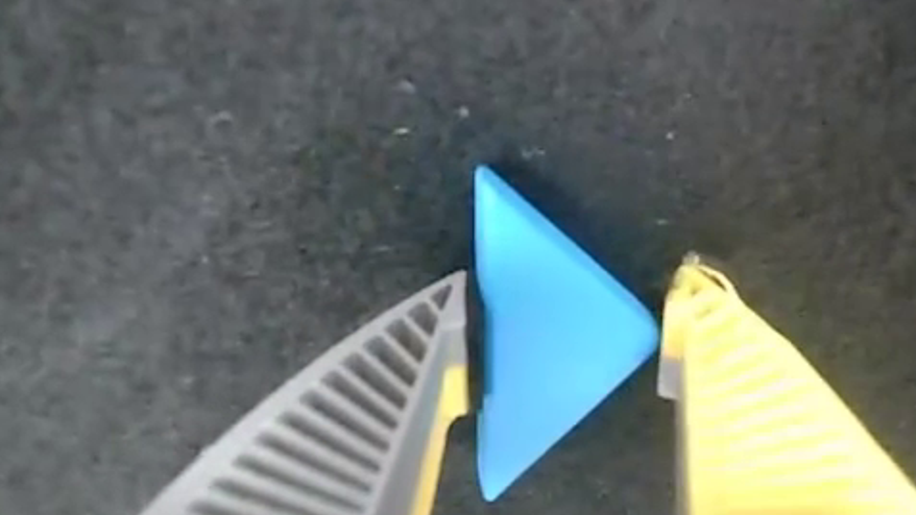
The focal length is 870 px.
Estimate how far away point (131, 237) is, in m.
0.11
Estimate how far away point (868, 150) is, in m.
0.11
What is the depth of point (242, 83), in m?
0.10
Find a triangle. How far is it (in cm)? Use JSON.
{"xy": [550, 329], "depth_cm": 10.9}
